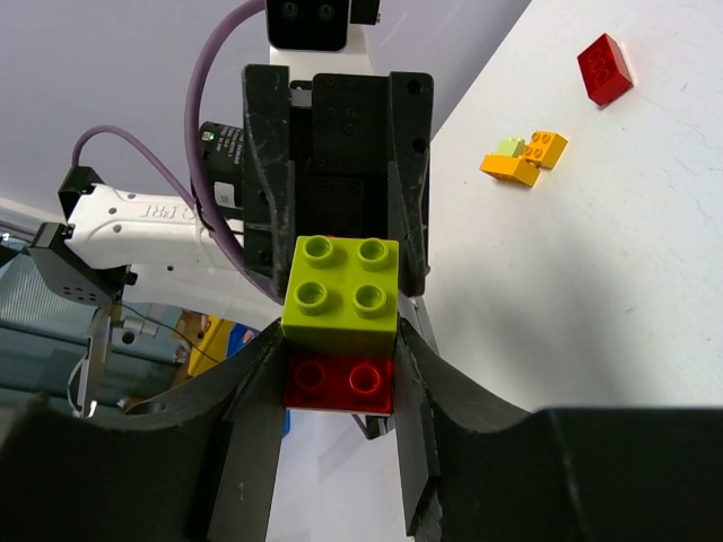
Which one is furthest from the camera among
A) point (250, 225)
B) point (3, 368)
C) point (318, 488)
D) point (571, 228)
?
point (3, 368)

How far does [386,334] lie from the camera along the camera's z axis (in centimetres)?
12.0

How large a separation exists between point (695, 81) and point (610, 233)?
0.134 m

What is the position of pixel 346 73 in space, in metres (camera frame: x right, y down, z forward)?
(-0.008, -0.103, 0.222)

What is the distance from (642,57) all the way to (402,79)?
324 mm

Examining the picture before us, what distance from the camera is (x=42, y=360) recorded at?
142.69 inches

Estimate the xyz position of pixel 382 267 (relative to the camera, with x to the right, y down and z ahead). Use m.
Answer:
(0.006, -0.003, 0.129)

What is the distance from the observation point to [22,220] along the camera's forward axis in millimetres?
777

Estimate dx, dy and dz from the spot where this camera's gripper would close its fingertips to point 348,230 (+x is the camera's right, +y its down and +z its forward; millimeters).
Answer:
(-1, -41, 83)

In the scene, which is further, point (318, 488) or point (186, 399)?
point (318, 488)

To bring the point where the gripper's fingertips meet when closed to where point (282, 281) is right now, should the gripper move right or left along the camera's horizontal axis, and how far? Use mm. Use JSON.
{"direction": "left", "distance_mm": 23}

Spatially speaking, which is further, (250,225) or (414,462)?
(250,225)

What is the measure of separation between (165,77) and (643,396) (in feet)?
2.312

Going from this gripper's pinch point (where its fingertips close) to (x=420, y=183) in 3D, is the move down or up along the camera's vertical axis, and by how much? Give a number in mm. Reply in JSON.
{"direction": "up", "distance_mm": 57}

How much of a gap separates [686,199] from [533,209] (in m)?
0.150

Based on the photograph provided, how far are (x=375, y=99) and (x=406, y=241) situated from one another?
0.307 feet

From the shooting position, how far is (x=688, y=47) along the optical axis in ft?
1.205

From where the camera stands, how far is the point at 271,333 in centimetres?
12.6

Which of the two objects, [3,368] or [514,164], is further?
[3,368]

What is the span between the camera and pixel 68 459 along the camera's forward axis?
0.040m

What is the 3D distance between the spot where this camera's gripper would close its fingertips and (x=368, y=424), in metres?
0.471

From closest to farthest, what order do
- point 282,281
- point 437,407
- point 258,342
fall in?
point 437,407
point 258,342
point 282,281

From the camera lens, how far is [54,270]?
0.396 metres

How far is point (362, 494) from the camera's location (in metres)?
0.560

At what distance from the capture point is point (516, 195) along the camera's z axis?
19.43 inches

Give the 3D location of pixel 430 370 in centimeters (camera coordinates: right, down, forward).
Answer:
(1.5, 2.1, 9.7)

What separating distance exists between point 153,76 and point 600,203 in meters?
0.622
